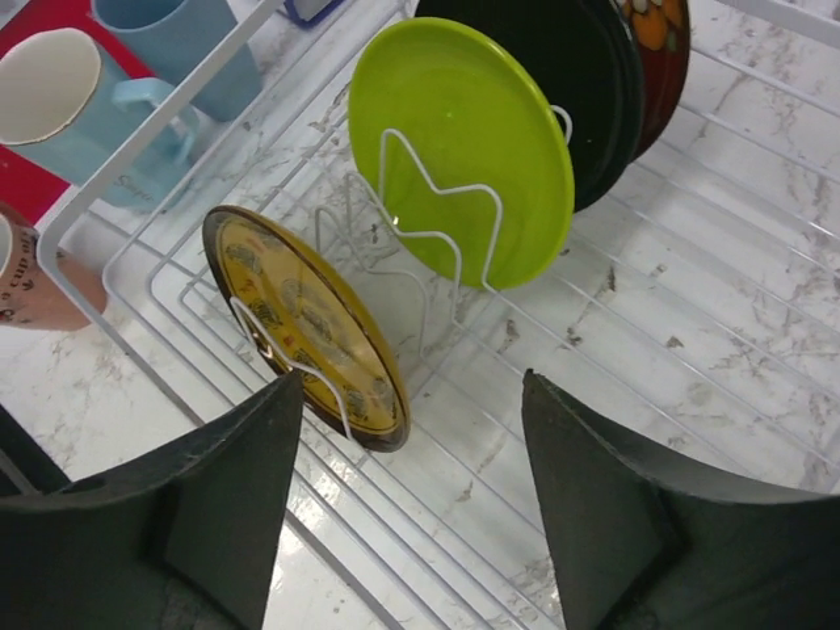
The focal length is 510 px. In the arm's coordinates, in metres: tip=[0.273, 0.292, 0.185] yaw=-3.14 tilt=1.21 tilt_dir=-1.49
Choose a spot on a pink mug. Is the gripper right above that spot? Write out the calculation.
Pink mug: at (33, 302)
Spot straight below the gripper: (468, 442)
Gap right in the image ≈ -0.268 m
Gap up in the image ≈ 0.087 m
Image right, in the arm's axes = (cos(yaw), sin(yaw)) = (cos(-3.14), sin(-3.14)) = (-1.000, -0.002)
Image up, in the arm's axes = (-sin(yaw), cos(yaw)) = (0.002, -1.000)
Move = gap right * image right + gap up * image up = -0.268 * (-1.000, -0.002) + 0.087 * (0.002, -1.000) = (0.268, -0.086) m
Target = tip + move = (0.273, 0.292) + (0.268, -0.086) = (0.541, 0.206) m
Distance to move = sqrt(0.268^2 + (-0.086)^2) = 0.281 m
Lined up (within 0.02 m)? 0.281 >= 0.02, so no
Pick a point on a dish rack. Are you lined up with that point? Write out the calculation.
Dish rack: at (684, 314)
Spot straight below the gripper: (468, 442)
Gap right in the image ≈ 0.132 m
Gap up in the image ≈ 0.071 m
Image right, in the arm's axes = (cos(yaw), sin(yaw)) = (cos(-3.14), sin(-3.14)) = (-1.000, -0.002)
Image up, in the arm's axes = (-sin(yaw), cos(yaw)) = (0.002, -1.000)
Move = gap right * image right + gap up * image up = 0.132 * (-1.000, -0.002) + 0.071 * (0.002, -1.000) = (-0.132, -0.071) m
Target = tip + move = (0.273, 0.292) + (-0.132, -0.071) = (0.141, 0.221) m
Distance to move = sqrt((-0.132)^2 + (-0.071)^2) = 0.150 m
Lined up (within 0.02 m)? 0.150 >= 0.02, so no
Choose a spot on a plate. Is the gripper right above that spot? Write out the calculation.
Plate: at (310, 311)
Spot straight below the gripper: (468, 442)
Gap right in the image ≈ -0.074 m
Gap up in the image ≈ 0.062 m
Image right, in the arm's axes = (cos(yaw), sin(yaw)) = (cos(-3.14), sin(-3.14)) = (-1.000, -0.002)
Image up, in the arm's axes = (-sin(yaw), cos(yaw)) = (0.002, -1.000)
Move = gap right * image right + gap up * image up = -0.074 * (-1.000, -0.002) + 0.062 * (0.002, -1.000) = (0.074, -0.062) m
Target = tip + move = (0.273, 0.292) + (0.074, -0.062) = (0.347, 0.230) m
Distance to move = sqrt(0.074^2 + (-0.062)^2) = 0.097 m
Lined up (within 0.02 m)? 0.097 >= 0.02, so no
